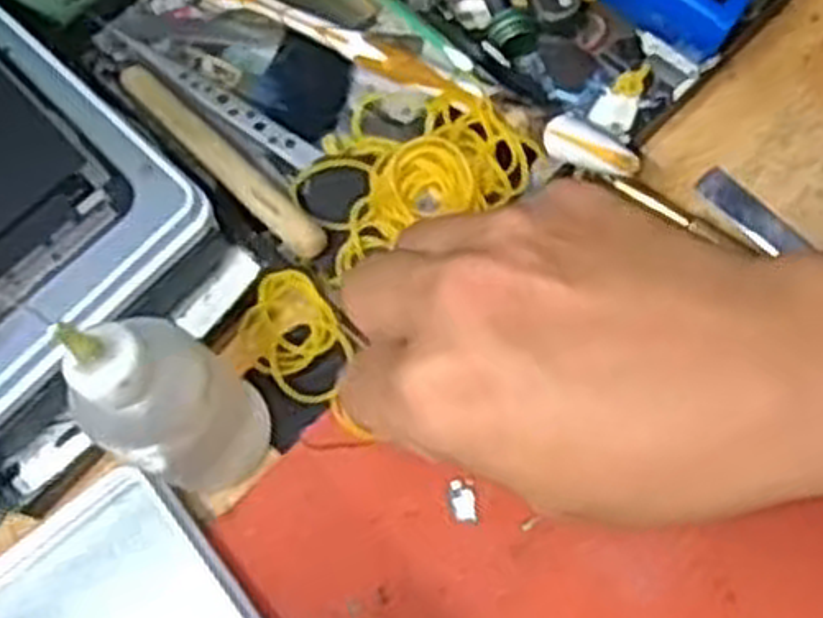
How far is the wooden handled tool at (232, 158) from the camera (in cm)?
40.6
